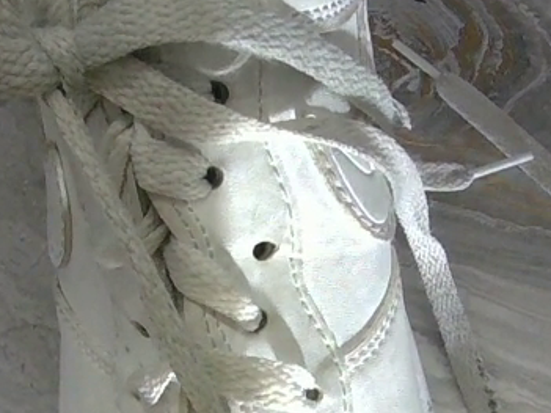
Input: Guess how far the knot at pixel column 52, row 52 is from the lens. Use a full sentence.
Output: The knot at pixel column 52, row 52 lies at roughly 8.5 cm from the camera.
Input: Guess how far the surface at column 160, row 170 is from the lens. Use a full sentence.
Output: The surface at column 160, row 170 lies at roughly 9.1 cm from the camera.
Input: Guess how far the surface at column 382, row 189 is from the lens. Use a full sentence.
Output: The surface at column 382, row 189 lies at roughly 11.5 cm from the camera.
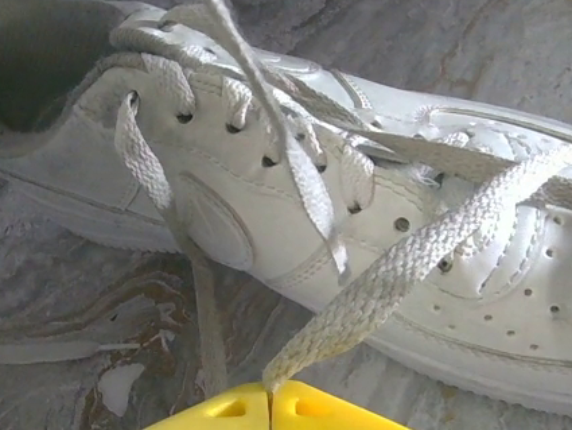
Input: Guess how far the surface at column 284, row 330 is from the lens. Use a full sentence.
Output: The surface at column 284, row 330 lies at roughly 20.5 cm from the camera.
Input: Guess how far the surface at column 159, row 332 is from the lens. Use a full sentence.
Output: The surface at column 159, row 332 lies at roughly 21.9 cm from the camera.
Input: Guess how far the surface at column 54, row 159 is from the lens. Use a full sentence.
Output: The surface at column 54, row 159 lies at roughly 15.6 cm from the camera.
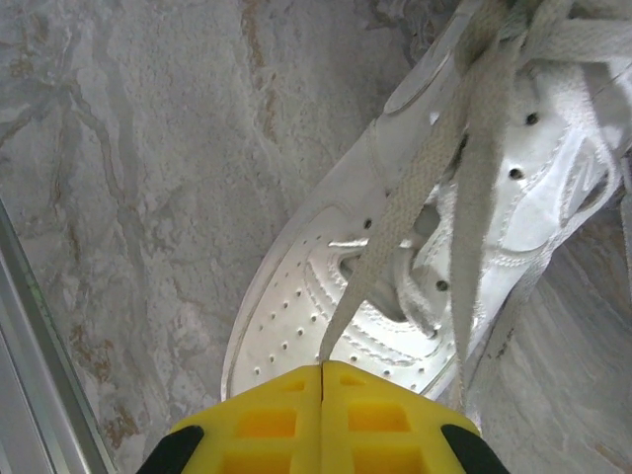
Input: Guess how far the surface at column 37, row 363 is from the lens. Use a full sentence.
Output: The surface at column 37, row 363 lies at roughly 21.7 cm from the camera.
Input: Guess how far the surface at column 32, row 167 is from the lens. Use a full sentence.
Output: The surface at column 32, row 167 lies at roughly 25.5 cm from the camera.
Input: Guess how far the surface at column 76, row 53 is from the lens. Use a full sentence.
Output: The surface at column 76, row 53 lies at roughly 27.4 cm from the camera.
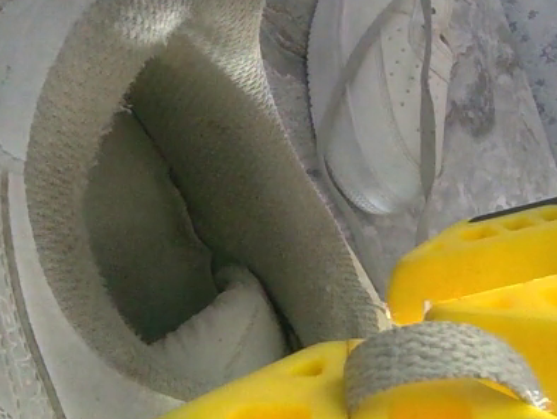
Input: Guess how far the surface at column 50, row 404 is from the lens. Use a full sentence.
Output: The surface at column 50, row 404 lies at roughly 11.0 cm from the camera.
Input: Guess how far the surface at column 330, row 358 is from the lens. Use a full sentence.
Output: The surface at column 330, row 358 lies at roughly 8.4 cm from the camera.
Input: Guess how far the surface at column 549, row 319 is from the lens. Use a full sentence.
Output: The surface at column 549, row 319 lies at roughly 9.3 cm from the camera.
